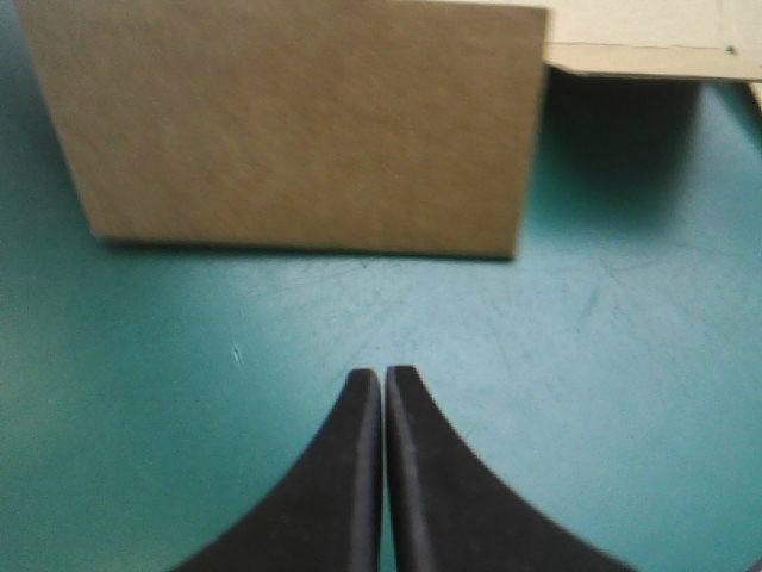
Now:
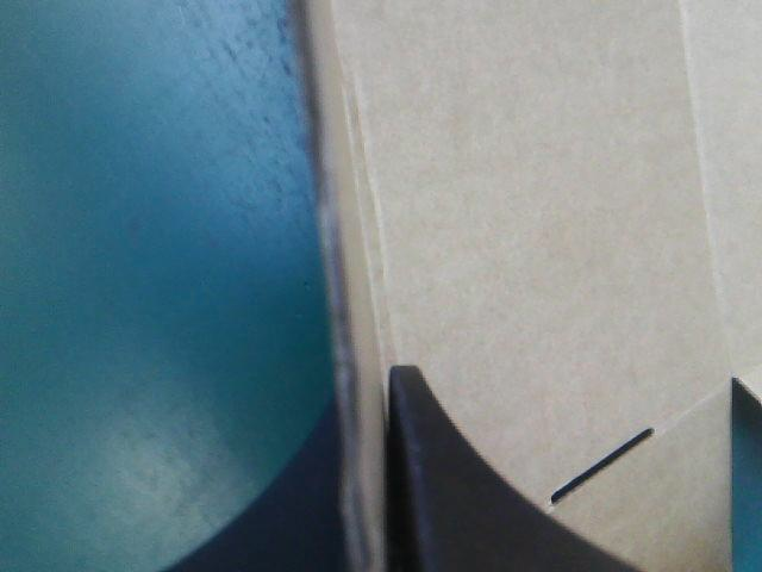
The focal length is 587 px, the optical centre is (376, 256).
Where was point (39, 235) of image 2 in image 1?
out of view
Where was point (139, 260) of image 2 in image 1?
out of view
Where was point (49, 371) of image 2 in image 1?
out of view
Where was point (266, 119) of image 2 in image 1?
out of view
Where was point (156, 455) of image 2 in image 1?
out of view
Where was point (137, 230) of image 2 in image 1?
out of view
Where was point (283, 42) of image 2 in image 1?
out of view
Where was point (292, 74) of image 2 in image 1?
out of view
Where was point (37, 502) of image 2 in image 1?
out of view
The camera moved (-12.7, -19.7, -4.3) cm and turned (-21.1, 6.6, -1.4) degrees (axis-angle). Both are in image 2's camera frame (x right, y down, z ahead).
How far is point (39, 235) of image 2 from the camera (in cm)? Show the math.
Match in image 1: out of view, so can't triangulate
Estimated depth ≈ 26.3 cm
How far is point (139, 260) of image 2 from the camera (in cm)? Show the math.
Match in image 1: out of view, so can't triangulate
Estimated depth ≈ 26.6 cm
